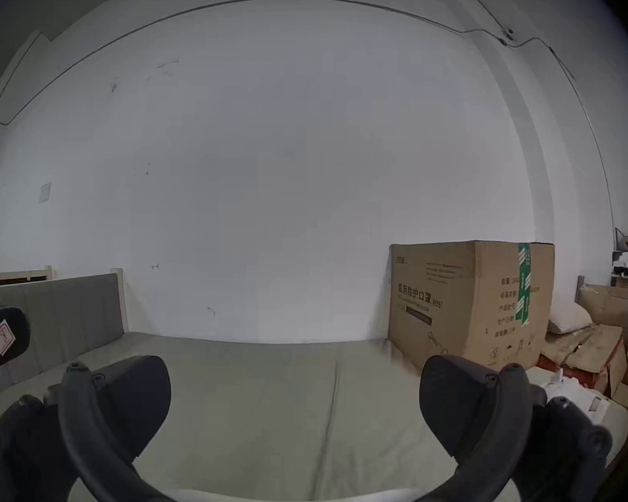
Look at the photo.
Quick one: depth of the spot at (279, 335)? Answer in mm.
1069 mm
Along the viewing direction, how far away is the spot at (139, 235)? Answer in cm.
99.4 cm
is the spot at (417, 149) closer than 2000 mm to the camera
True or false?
True
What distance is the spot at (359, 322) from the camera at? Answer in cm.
110.8 cm
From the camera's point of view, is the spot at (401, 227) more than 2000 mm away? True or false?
False
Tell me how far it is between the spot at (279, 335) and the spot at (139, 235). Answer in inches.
37.7 in
